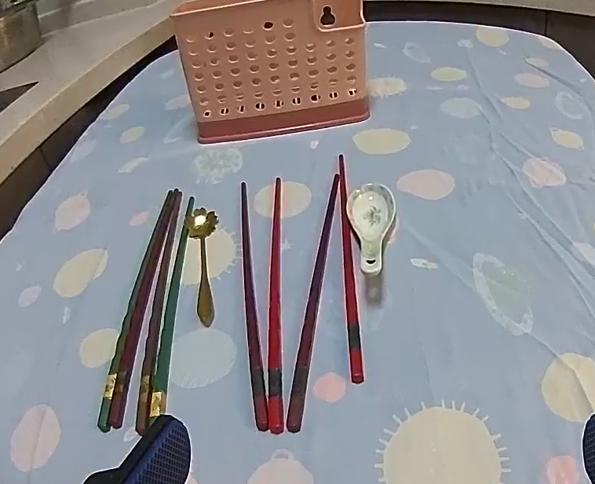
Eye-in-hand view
### How far would I have to move to get from the point at (328, 154) to the white ceramic spoon at (373, 224) in a straight line? (in mm) No need to be exact.
115 millimetres

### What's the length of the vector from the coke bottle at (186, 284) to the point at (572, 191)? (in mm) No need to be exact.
I don't see the coke bottle anywhere in the frame.

### How far would I have to move to get from the pink perforated utensil holder at (272, 74) to the point at (301, 170) in a straight line? (in mm) No need to be exact.
107 millimetres

### Locate the gold spoon with one point.
(203, 266)

### The blue dotted cloth at (582, 306) — depth? (in mm) No need to be exact.
279 millimetres

